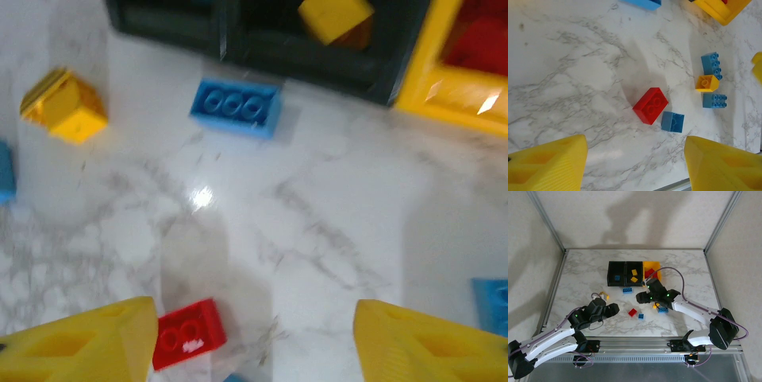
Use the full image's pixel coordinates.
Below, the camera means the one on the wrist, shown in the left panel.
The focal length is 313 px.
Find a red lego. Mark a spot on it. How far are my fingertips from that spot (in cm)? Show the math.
Where the fingertips would meet: pixel (256, 314), depth ≈ 9.3 cm
Red lego: pixel (187, 334), depth ≈ 20.6 cm
Ahead = object depth − fingertip depth = 20.6 − 9.3 = 11.3 cm
Right of the fingertips ≈ -4.5 cm
Down from the fingertips ≈ 5.7 cm
Distance = √(ahead² + right² + down²) = √(11.3² + (-4.5)² + 5.7²) = 13.4 cm
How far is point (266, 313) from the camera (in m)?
0.213
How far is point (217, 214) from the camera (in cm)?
23.9
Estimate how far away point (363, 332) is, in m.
0.086
